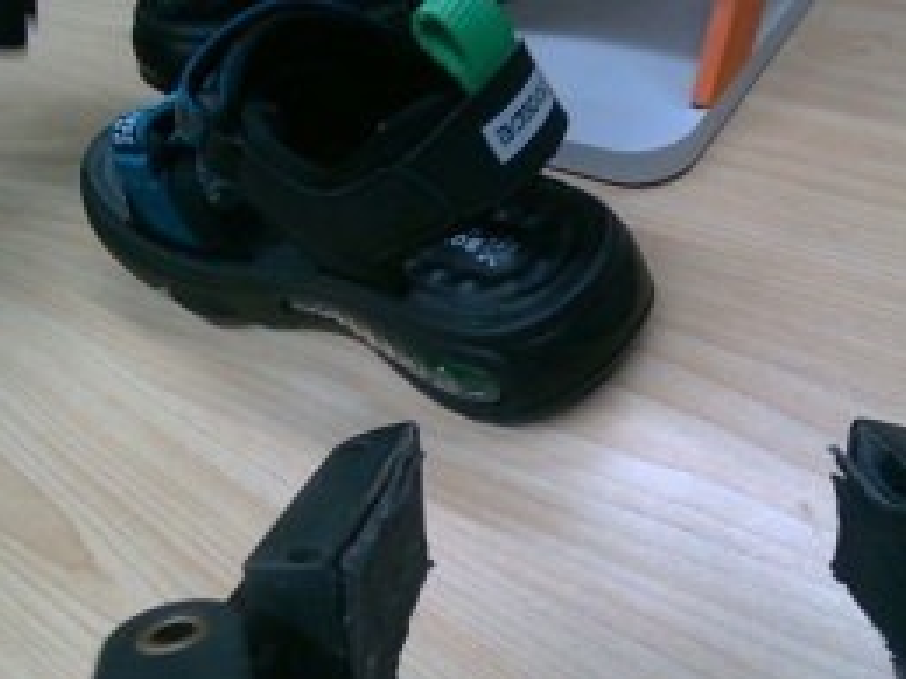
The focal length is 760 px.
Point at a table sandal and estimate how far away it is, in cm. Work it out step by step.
Position in the image: (320, 194)
Edges: (175, 95), (644, 270)
Size in pixels = sqrt((644 - 175)^2 + (270 - 95)^2) = 501 px
Physical size ≈ 12.1 cm
Distance = focal length * physical size / size in pixels = 760 * 12.1 / 501 = 18.4 cm
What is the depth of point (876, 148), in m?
0.254
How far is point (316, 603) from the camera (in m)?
0.068
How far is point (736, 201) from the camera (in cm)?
24.8
